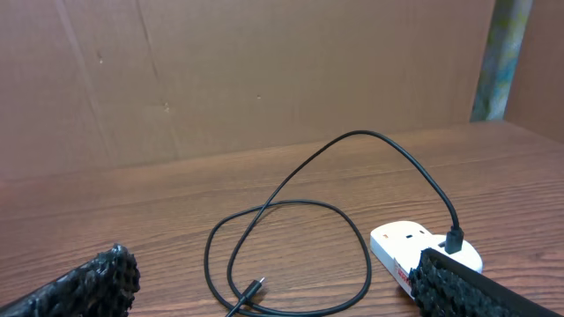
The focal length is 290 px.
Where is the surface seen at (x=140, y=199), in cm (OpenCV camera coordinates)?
(-24.3, 7.4, 49.8)

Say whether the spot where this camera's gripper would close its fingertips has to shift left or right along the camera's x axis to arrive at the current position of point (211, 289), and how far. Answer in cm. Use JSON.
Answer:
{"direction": "left", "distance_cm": 7.3}

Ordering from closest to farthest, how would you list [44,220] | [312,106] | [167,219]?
[167,219] < [44,220] < [312,106]

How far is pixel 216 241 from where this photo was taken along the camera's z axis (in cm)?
37.9

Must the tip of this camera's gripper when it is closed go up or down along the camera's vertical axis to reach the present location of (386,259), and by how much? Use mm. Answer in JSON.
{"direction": "down", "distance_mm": 74}

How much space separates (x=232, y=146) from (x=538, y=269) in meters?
0.525

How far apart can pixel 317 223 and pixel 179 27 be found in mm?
434

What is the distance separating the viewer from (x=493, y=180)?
1.424ft

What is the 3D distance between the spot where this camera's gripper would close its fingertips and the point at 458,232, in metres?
0.208

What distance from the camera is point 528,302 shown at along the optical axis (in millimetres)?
61

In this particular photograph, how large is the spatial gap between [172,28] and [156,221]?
1.161 feet

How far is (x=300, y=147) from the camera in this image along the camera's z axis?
24.56 inches

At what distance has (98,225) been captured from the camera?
17.35 inches

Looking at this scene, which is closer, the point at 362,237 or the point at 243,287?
the point at 243,287

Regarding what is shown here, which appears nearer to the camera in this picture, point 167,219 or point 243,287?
point 243,287

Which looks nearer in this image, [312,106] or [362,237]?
[362,237]

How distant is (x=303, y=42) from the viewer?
0.558 m

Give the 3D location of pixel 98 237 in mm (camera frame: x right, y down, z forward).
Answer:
(-264, 117, 413)

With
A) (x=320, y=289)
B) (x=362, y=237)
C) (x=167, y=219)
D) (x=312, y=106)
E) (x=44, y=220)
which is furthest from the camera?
(x=312, y=106)

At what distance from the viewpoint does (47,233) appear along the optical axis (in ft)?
1.432

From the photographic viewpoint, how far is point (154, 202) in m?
0.481

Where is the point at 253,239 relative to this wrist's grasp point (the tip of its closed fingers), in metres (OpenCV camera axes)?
(-0.034, 0.073, 0.279)

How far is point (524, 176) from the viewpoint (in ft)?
1.426

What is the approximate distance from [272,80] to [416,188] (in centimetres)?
33.8

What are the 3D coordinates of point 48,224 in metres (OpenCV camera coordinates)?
(-0.374, 0.109, 0.459)

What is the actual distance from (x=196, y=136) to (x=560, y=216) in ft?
1.984

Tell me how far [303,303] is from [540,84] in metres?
0.621
